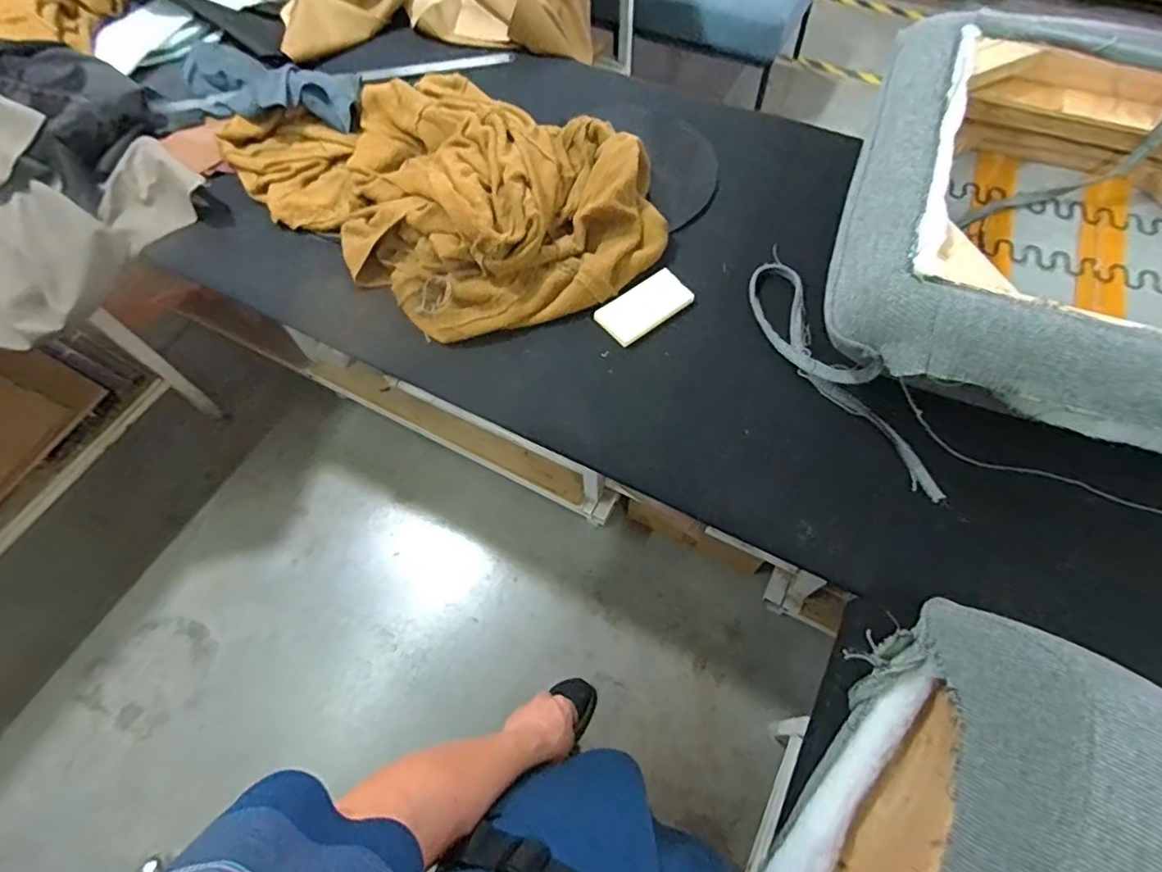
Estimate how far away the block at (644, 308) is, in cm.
107.1
